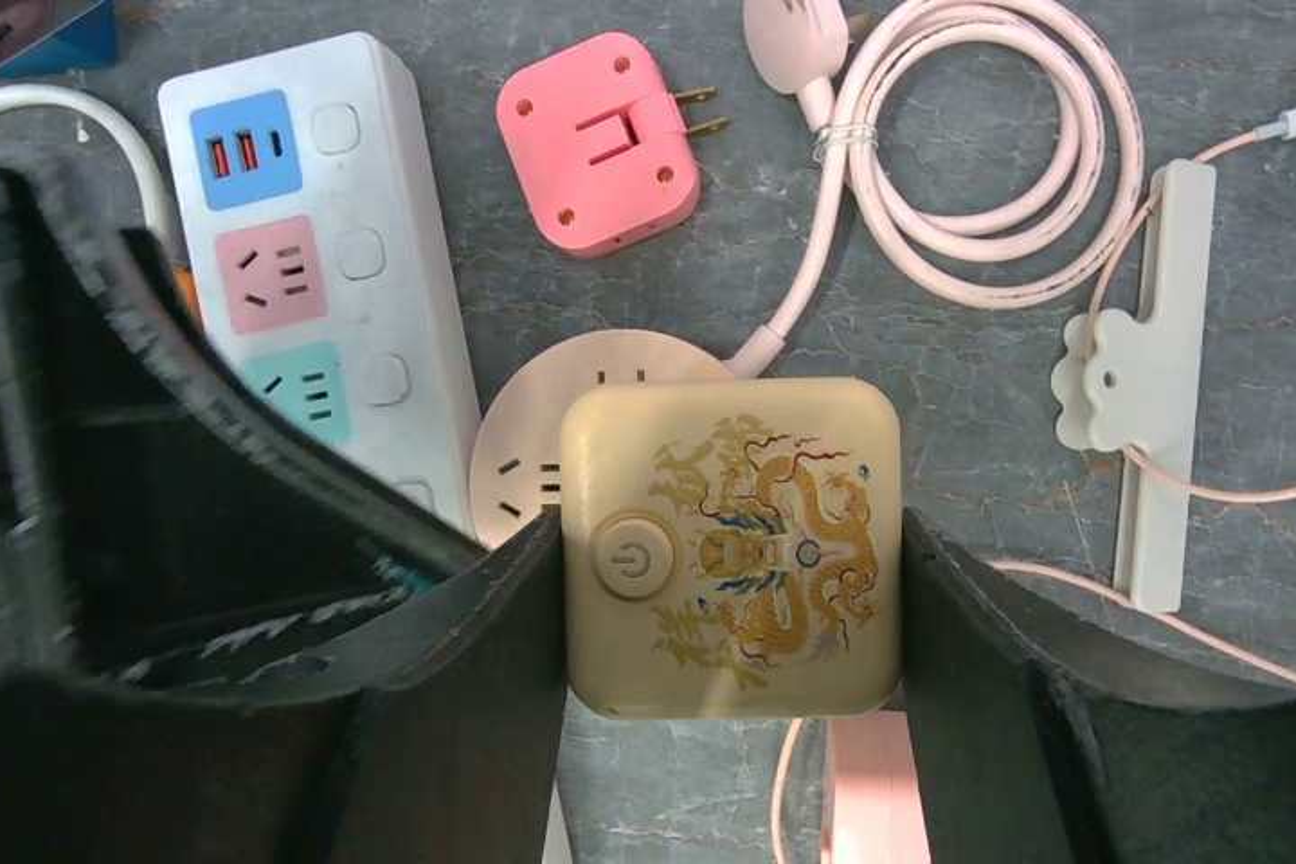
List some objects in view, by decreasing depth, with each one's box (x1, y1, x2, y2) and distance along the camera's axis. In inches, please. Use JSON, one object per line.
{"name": "pink plug adapter", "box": [495, 32, 727, 257], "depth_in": 10.2}
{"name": "white plastic cable holder", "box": [1051, 160, 1217, 612], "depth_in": 9.9}
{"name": "white power strip", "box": [158, 32, 479, 533], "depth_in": 9.9}
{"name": "round pink extension socket", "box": [470, 329, 734, 549], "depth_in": 9.8}

